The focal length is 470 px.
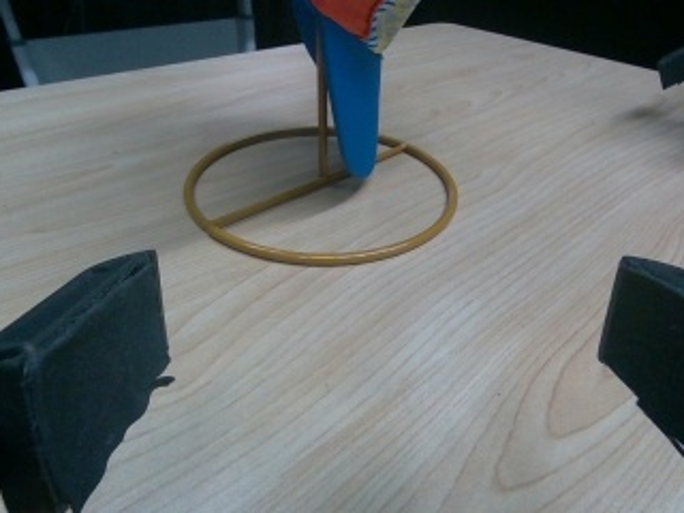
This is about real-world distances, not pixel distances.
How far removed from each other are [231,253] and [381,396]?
105 millimetres

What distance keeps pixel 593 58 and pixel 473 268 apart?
1.581 ft

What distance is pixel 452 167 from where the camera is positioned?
30.7cm

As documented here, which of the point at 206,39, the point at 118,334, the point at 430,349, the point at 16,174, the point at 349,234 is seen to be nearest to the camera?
the point at 118,334

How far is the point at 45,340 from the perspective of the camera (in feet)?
0.197

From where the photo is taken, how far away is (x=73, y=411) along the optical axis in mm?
64

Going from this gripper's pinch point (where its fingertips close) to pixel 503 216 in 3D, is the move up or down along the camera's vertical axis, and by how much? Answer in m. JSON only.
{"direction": "up", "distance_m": 0.030}

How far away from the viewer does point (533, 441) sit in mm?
150

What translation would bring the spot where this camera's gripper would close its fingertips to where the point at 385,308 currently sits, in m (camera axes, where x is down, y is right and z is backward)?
(0.015, 0.009, -0.084)

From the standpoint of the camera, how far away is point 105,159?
301 mm

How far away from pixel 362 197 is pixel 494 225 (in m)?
0.076

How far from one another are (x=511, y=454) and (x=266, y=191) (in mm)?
190

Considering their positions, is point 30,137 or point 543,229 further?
point 30,137

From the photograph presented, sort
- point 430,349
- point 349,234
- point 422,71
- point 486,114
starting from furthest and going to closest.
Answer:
point 422,71 → point 486,114 → point 349,234 → point 430,349

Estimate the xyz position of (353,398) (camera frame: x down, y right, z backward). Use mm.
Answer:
(49, 4, -160)

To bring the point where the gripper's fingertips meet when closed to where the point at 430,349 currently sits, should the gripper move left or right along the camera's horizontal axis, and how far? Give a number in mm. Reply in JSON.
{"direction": "right", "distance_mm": 25}

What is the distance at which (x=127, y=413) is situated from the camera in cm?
7.8

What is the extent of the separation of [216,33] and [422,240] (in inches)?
68.92

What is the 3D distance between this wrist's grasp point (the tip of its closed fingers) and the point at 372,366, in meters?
0.067

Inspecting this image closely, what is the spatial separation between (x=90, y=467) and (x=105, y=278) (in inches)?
1.14

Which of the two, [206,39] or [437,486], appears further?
[206,39]

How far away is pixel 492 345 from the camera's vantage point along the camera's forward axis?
0.182 metres

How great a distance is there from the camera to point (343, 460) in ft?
0.467

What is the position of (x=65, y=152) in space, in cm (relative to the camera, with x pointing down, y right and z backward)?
(-6.9, -18.4, -30.6)

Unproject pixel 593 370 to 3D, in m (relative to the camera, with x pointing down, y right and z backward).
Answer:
(0.043, 0.094, -0.174)

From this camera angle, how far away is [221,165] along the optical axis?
0.299m

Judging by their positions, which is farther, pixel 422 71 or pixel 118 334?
pixel 422 71
